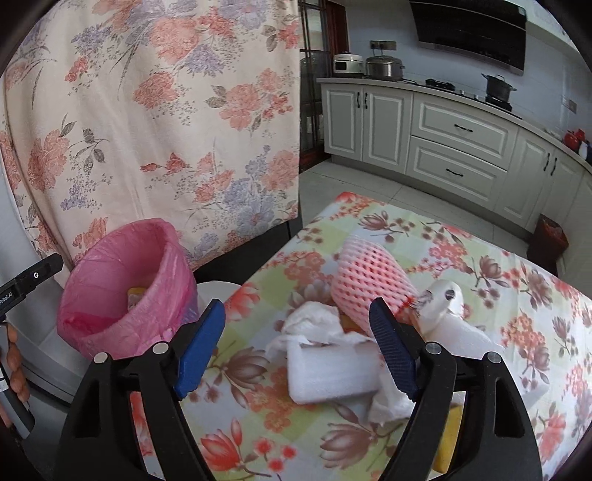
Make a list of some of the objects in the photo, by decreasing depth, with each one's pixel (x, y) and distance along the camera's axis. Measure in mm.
1. white rice cooker: [345, 64]; 1389 mm
2. pink trash bin: [167, 316]; 239 mm
3. pink foam fruit net: [366, 272]; 216 mm
4. crumpled white tissue: [325, 363]; 182 mm
5. white foam block: [316, 374]; 173 mm

